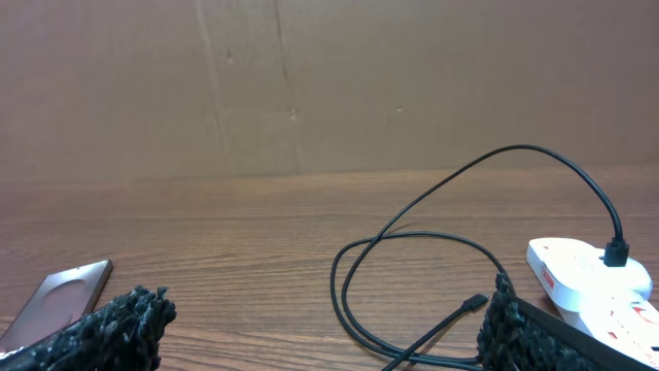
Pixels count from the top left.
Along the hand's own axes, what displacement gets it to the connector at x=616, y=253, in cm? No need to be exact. 23 right, 9 down and 15 forward
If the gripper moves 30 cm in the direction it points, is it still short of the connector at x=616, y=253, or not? Nope.
